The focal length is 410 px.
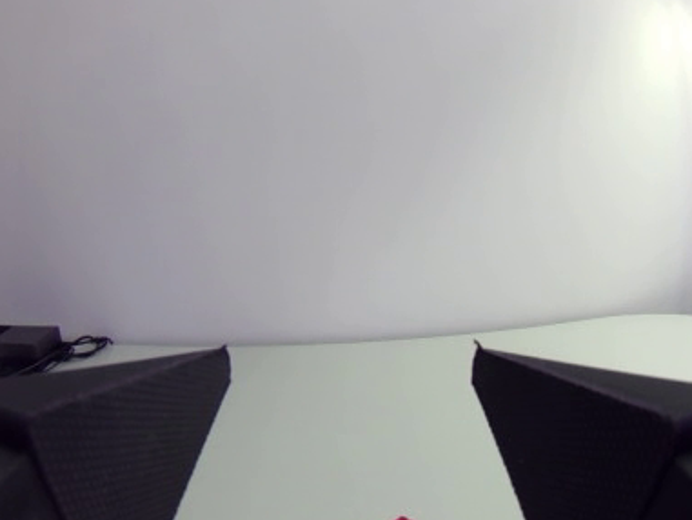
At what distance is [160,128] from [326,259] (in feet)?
1.35

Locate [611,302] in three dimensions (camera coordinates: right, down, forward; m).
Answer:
(0.659, 0.110, 0.873)

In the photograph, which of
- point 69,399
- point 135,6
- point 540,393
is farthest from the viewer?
point 135,6

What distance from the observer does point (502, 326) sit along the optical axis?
2.788ft

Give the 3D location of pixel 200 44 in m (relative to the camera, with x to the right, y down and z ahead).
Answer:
(-0.281, -0.412, 0.683)

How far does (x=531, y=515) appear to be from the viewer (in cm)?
7.5

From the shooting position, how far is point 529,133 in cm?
77.8

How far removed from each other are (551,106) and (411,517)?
2.682 feet

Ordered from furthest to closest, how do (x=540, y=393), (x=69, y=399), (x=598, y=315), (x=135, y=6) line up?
(x=598, y=315), (x=135, y=6), (x=540, y=393), (x=69, y=399)

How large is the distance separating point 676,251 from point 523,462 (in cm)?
118.4

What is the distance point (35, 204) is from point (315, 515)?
82.3cm

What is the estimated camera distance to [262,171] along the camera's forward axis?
746mm

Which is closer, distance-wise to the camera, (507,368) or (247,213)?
(507,368)

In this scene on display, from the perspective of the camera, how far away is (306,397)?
23.29 inches

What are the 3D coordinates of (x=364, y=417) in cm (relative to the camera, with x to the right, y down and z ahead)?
(2.4, 21.3, 53.3)

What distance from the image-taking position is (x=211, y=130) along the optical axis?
2.364ft

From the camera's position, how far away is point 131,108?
2.275 ft

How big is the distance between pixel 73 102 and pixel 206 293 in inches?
19.52

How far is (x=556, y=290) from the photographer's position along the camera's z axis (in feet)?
2.78

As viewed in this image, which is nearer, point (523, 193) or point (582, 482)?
point (582, 482)

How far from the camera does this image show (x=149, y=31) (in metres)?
0.66

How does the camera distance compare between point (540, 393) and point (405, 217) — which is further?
point (405, 217)

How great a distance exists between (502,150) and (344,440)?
2.057 ft
